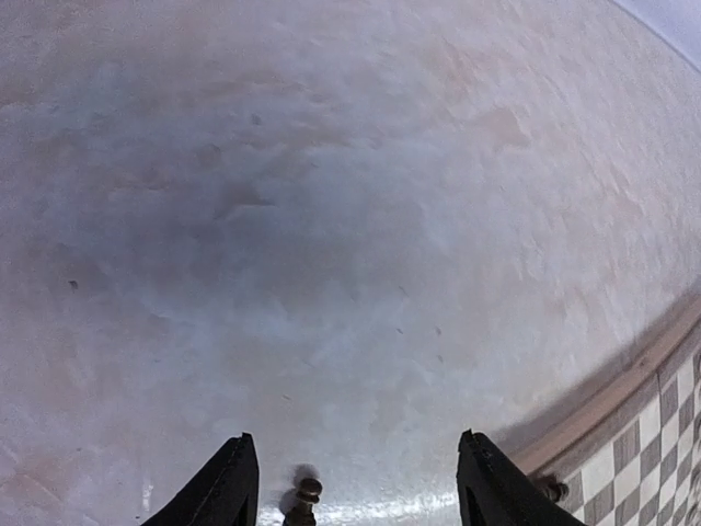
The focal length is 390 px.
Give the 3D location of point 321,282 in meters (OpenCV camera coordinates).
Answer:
(-0.013, 0.008, 0.170)

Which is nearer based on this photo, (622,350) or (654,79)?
(622,350)

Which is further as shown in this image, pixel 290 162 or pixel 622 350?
pixel 622 350

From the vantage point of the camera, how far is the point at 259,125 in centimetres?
16.7

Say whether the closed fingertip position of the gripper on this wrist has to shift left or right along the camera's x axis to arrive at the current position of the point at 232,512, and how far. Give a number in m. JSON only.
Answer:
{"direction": "left", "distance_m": 0.029}

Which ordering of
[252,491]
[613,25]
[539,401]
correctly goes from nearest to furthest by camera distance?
1. [252,491]
2. [539,401]
3. [613,25]

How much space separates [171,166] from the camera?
156mm

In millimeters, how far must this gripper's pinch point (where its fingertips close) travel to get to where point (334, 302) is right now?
84

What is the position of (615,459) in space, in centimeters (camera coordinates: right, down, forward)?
(16.7, 12.4, 18.4)

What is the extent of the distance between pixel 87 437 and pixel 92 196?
4.36 inches

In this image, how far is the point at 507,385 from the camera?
7.57 inches

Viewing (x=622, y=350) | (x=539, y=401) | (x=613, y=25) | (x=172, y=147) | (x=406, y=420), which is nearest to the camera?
(x=172, y=147)

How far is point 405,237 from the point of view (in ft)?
0.597

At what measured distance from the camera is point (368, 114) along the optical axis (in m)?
0.181

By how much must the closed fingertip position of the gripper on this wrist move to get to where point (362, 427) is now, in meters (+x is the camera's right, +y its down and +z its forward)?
(0.004, 0.026, 0.076)

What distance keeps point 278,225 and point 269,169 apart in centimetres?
2.6

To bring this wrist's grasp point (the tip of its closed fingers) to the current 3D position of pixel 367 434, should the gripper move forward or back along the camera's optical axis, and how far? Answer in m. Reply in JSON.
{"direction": "forward", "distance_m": 0.077}

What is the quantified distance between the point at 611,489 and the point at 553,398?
0.281 ft

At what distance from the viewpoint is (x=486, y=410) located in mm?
188

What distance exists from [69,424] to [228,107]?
0.166 metres

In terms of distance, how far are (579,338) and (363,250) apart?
0.491 feet

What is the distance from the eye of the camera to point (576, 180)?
21.5 centimetres

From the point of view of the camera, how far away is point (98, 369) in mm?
142

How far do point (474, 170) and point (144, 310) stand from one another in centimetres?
17.5

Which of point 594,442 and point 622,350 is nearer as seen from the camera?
point 594,442

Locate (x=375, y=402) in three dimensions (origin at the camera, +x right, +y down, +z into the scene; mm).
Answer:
(11, 65, 173)

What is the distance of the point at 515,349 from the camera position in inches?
7.67
